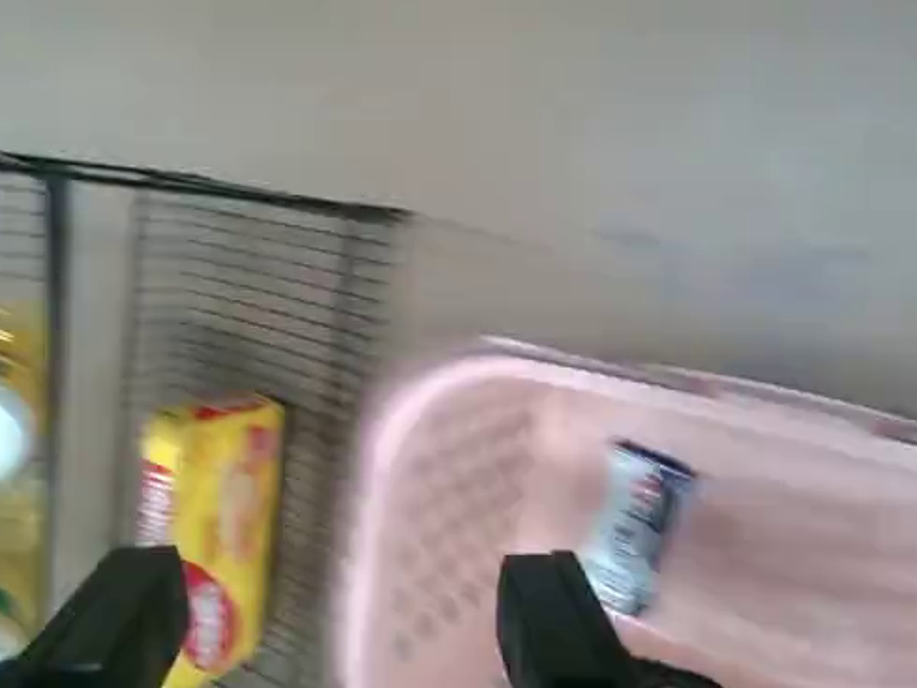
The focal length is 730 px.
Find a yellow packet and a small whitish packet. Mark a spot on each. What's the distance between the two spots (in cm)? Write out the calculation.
Yellow packet: pixel (212, 522), depth ~ 48.6 cm
Small whitish packet: pixel (638, 522), depth ~ 39.3 cm
Gap across the image ~ 25.5 cm
Depth gap = 48.6 - 39.3 = 9.3 cm
Total distance = sqrt(gap across the image**2 + depth gap**2) = sqrt(25.5**2 + 9.3**2) = 27.1 cm
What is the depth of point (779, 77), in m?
0.36
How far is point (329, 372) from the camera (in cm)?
50.7
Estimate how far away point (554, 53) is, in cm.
41.5
